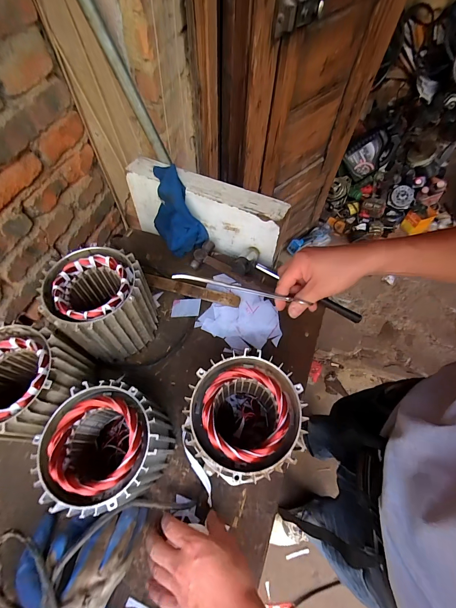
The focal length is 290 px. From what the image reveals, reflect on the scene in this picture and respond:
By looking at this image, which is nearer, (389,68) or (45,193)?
(45,193)

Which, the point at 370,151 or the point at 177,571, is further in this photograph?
the point at 370,151

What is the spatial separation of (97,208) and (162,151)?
25.7cm

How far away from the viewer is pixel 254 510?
1.351 feet

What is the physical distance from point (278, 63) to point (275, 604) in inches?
59.99

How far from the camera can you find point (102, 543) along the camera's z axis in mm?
347

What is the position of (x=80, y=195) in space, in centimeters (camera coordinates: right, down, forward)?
(-33.7, -24.8, 65.4)

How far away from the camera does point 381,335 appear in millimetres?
1230

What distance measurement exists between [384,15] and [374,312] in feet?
3.22

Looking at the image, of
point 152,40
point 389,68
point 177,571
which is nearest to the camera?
point 177,571

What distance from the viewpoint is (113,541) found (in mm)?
352

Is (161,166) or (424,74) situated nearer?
(161,166)

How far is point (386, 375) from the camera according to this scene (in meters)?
1.21

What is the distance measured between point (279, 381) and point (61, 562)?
0.32 metres

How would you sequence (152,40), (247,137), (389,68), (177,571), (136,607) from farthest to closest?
(389,68), (247,137), (152,40), (136,607), (177,571)

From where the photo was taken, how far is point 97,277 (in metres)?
0.46

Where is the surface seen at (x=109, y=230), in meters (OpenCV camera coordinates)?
(-0.330, -0.205, 0.798)

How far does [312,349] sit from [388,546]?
29.0 centimetres

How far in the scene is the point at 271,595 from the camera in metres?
0.97

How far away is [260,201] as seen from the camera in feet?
1.80

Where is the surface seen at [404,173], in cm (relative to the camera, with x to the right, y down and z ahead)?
(76.9, -57.1, 125.2)

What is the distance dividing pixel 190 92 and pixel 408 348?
1.24 meters

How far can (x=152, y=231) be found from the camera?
2.222ft
